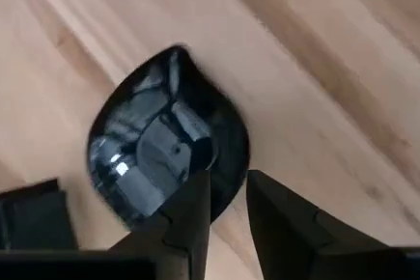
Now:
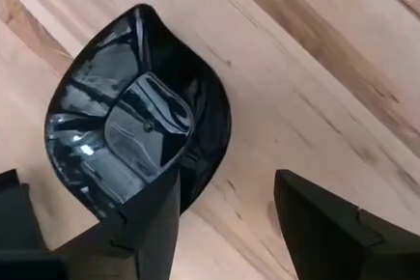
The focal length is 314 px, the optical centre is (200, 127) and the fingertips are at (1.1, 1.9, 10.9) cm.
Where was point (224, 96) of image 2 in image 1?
[243, 128]
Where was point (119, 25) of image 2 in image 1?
[152, 72]
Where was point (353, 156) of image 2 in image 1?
[361, 192]
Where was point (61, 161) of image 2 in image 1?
[99, 177]
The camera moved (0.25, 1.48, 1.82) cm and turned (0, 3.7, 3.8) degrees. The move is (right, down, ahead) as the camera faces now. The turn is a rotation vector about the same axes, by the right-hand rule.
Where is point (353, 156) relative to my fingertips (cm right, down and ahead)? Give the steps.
In image 1: (361, 192)
Lens distortion: small
With the camera's turn undone = (361, 192) rotated by (0, -3.7, -3.8) degrees = (340, 180)
Parallax in y = 180 − 156 = 24 px
Pixels from centre = 180 − 127 = 53 px
Depth = (focal length × move down − pixels from centre × move ahead) ÷ parallax = (314 × 1.48 − 53 × 1.82) ÷ 24 = (464.72 − 96.46) ÷ 24 = 368.26 ÷ 24 = 15.3 cm
Right of the camera = (x − centre x) × depth ÷ focal length = (353 − 200) × 15.3 ÷ 314 = 7.5 cm
Down from the camera = (y − centre y) × depth ÷ focal length = (156 − 127) × 15.3 ÷ 314 = 1.4 cm
From the fingertips = (right, down, depth) − fingertips = (7.5, 1.4, 15.3) − (1.1, 1.9, 10.9) = (6.4, -0.5, 4.4) cm
Between the fingers? no
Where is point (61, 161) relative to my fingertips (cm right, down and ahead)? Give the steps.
In image 1: (99, 177)
Lens distortion: small
With the camera's turn undone = (99, 177) rotated by (0, -3.7, -3.8) degrees = (80, 186)
Parallax in y = 186 − 161 = 25 px
Pixels from centre = 186 − 127 = 59 px
Depth = (focal length × move down − pixels from centre × move ahead) ÷ parallax = (314 × 1.48 − 59 × 1.82) ÷ 25 = (464.72 − 107.38) ÷ 25 = 357.34 ÷ 25 = 14.3 cm
Right of the camera = (x − centre x) × depth ÷ focal length = (61 − 200) × 14.3 ÷ 314 = -6.3 cm
Down from the camera = (y − centre y) × depth ÷ focal length = (161 − 127) × 14.3 ÷ 314 = 1.5 cm
From the fingertips = (right, down, depth) − fingertips = (-6.3, 1.5, 14.3) − (1.1, 1.9, 10.9) = (-7.4, -0.4, 3.4) cm
Between the fingers? no
